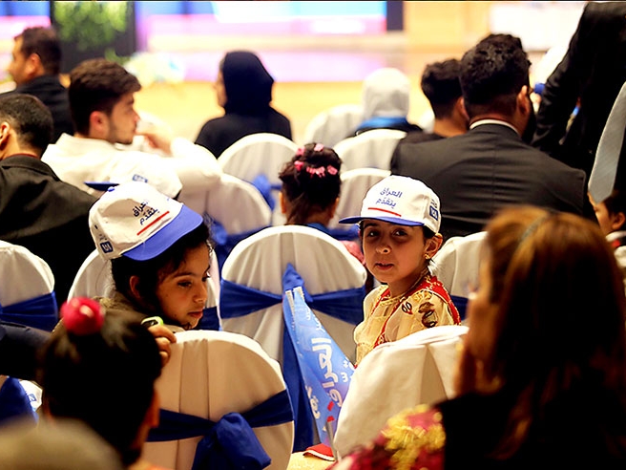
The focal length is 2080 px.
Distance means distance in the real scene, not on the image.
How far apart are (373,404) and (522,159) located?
11.0ft

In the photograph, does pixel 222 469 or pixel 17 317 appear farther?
pixel 17 317

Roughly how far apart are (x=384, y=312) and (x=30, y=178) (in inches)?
68.7

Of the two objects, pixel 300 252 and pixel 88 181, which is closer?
pixel 300 252

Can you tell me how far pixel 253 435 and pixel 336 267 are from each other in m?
2.48

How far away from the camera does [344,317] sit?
6215 mm

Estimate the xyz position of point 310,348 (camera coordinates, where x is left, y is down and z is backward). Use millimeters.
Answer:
(6, 271, -4973)

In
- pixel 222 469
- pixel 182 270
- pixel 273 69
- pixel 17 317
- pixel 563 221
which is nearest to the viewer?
pixel 563 221

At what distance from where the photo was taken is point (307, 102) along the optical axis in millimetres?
19781

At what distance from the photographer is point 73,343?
9.48 ft

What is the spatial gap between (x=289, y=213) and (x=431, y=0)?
13308mm

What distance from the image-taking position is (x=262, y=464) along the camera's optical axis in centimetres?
367

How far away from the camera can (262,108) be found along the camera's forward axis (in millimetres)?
11774

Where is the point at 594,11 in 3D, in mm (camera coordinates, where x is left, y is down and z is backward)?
(-963, -761, -7089)

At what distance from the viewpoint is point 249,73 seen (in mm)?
11532

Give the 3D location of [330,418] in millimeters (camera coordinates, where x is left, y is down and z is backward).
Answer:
(-40, 416, -4703)

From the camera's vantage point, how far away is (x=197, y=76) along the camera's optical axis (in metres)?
20.1

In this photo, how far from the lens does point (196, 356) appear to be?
3.59 meters

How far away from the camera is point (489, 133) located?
22.3ft

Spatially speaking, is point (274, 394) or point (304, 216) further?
point (304, 216)

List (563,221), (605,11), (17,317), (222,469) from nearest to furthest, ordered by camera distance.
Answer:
(563,221) → (222,469) → (17,317) → (605,11)

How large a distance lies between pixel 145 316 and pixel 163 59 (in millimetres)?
14950

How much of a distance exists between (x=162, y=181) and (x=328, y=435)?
2.21 metres
